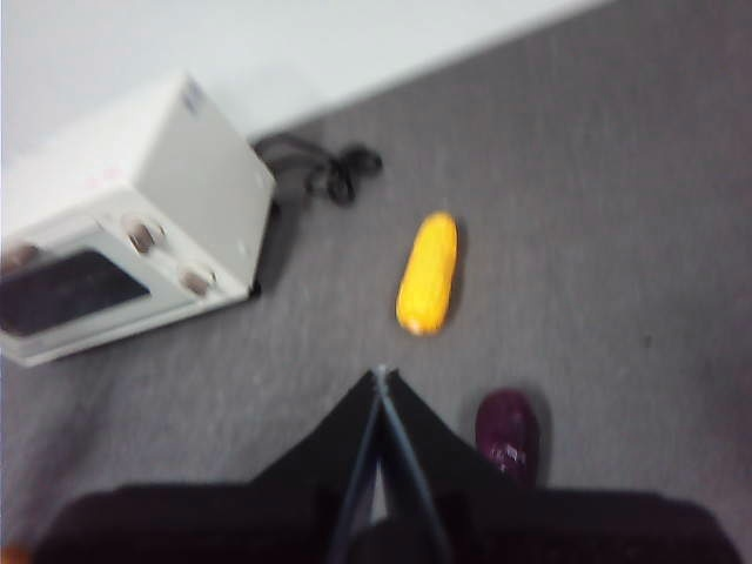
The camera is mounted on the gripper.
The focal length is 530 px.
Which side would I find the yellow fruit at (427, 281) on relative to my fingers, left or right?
Should be right.
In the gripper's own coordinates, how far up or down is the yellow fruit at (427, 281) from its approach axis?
It's 3.8 in down.
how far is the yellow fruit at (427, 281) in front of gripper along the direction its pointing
About 12.5 in.
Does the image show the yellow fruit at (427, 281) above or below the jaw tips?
The yellow fruit at (427, 281) appears above the jaw tips in the image.
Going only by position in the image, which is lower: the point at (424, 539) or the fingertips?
In the image, the point at (424, 539) appears lower than the fingertips.
